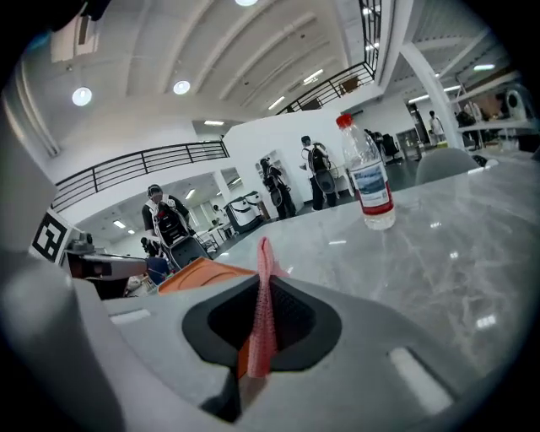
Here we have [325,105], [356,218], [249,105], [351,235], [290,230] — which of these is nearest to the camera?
[351,235]

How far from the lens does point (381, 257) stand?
145mm

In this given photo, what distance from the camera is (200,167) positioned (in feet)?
12.39

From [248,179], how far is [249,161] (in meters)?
0.64

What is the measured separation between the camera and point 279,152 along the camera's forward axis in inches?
135.93

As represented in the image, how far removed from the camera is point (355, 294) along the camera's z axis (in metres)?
0.12

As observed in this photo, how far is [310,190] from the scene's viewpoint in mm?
3456

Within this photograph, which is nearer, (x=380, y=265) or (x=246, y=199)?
(x=380, y=265)

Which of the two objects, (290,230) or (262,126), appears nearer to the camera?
(290,230)

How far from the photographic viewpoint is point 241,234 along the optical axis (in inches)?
153.44

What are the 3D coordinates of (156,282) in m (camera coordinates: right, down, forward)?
(-1.535, 0.976, 1.315)

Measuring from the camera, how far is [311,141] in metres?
2.92

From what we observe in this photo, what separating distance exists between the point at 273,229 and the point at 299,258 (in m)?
0.28

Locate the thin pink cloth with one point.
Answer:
(262, 314)

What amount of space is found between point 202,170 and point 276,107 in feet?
20.04

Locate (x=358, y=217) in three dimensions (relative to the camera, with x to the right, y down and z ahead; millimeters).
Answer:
(235, 13, 287)

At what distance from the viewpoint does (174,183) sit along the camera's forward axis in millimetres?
3260

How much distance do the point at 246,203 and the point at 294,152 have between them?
2049 mm
